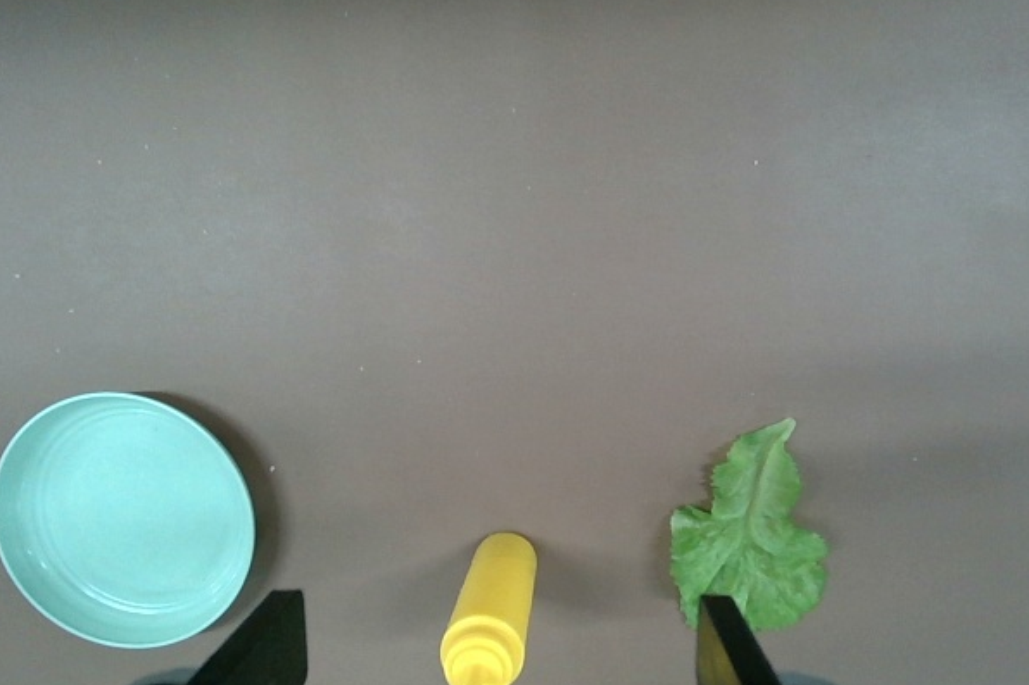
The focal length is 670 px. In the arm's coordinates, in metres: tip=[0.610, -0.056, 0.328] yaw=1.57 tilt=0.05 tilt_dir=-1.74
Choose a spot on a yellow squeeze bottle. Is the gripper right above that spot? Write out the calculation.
Yellow squeeze bottle: at (487, 627)
Spot straight below the gripper: (553, 399)
Error right in the picture ≈ -0.033 m
Error up in the picture ≈ -0.108 m
Picture right, in the arm's axes = (cos(yaw), sin(yaw)) = (cos(1.57), sin(1.57)) = (0.001, 1.000)
Picture up, in the arm's axes = (-sin(yaw), cos(yaw)) = (-1.000, 0.001)
Move = error right × picture right + error up × picture up = -0.033 × (0.001, 1.000) + (-0.108) × (-1.000, 0.001) = (0.108, -0.033) m
Goal = tip + move = (0.610, -0.056) + (0.108, -0.033) = (0.718, -0.089) m
Distance to move = √(0.108² + (-0.033)²) = 0.113 m
Lined up (within 0.02 m)? 0.113 ≥ 0.02, so no
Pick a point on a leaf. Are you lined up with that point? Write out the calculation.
Leaf: at (741, 549)
Spot straight below the gripper: (553, 399)
Error right in the picture ≈ 0.137 m
Error up in the picture ≈ -0.110 m
Picture right, in the arm's axes = (cos(yaw), sin(yaw)) = (cos(1.57), sin(1.57)) = (0.001, 1.000)
Picture up, in the arm's axes = (-sin(yaw), cos(yaw)) = (-1.000, 0.001)
Move = error right × picture right + error up × picture up = 0.137 × (0.001, 1.000) + (-0.110) × (-1.000, 0.001) = (0.110, 0.137) m
Goal = tip + move = (0.610, -0.056) + (0.110, 0.137) = (0.720, 0.081) m
Distance to move = √(0.110² + 0.137²) = 0.176 m
Lined up (within 0.02 m)? 0.176 ≥ 0.02, so no
